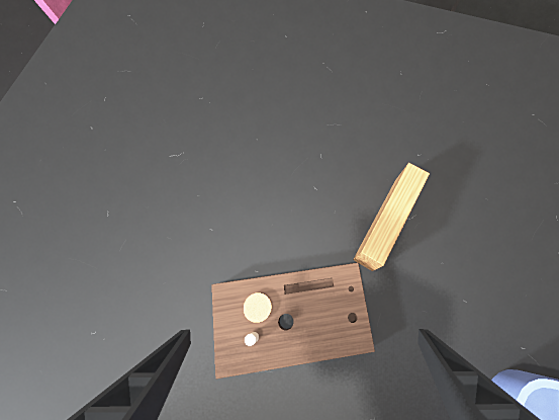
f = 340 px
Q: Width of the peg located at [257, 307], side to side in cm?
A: 3.0
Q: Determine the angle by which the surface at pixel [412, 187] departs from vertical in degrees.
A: 90
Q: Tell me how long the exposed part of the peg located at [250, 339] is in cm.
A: 3.0
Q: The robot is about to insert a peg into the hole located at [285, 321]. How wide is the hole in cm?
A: 1.7
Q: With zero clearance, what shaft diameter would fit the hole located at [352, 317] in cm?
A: 1.1
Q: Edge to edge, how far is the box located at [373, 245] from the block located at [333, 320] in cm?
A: 0.5
